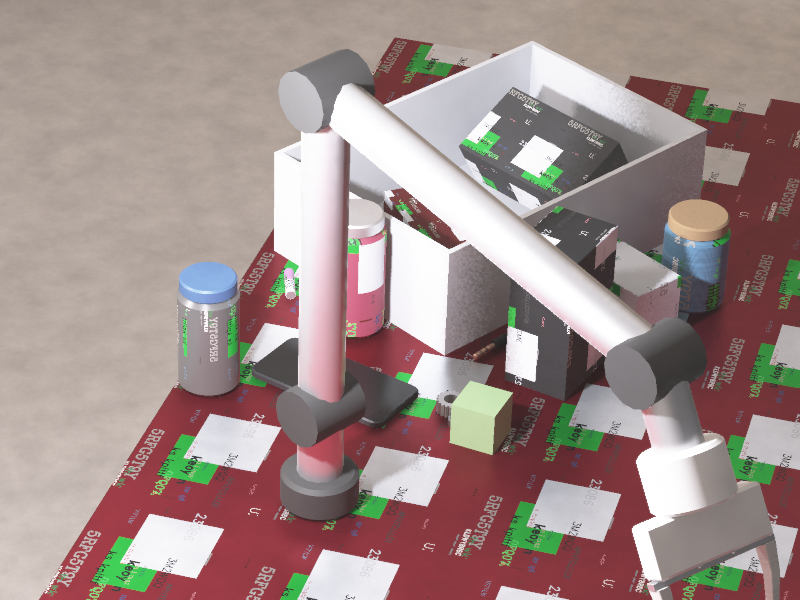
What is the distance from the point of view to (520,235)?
7.613 ft

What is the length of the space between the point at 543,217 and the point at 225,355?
36.2 cm

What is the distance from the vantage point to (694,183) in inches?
120.12

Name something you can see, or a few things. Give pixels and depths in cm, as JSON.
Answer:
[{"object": "plug", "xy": [491, 346], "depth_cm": 287.0}]

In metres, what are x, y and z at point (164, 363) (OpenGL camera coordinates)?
(-0.350, -0.094, -4.254)

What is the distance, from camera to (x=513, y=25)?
519.1 cm

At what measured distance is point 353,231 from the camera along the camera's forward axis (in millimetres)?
2814

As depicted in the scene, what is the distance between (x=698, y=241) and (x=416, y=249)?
291 millimetres

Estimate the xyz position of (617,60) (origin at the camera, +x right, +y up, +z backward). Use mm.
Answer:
(387, 426, -5091)

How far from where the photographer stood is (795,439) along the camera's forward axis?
2765mm

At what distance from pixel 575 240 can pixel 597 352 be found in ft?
0.46

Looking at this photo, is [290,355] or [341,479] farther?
[290,355]

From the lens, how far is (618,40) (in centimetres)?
515.5

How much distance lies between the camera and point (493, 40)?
5141 millimetres

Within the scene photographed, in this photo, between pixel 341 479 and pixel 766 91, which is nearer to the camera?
pixel 341 479

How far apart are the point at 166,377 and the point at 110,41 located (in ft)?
3.47

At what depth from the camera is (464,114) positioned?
3142 millimetres
